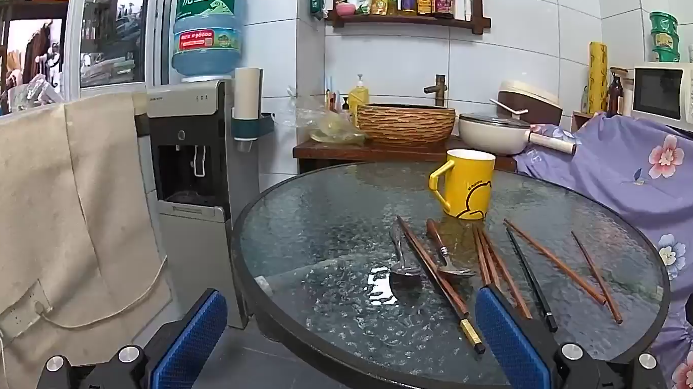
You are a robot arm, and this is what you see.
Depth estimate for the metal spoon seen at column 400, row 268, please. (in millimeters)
Approximately 360mm

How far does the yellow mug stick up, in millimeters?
Approximately 104mm

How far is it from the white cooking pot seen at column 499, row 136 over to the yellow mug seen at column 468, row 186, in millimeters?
Approximately 617mm

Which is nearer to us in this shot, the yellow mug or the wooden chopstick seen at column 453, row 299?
The wooden chopstick

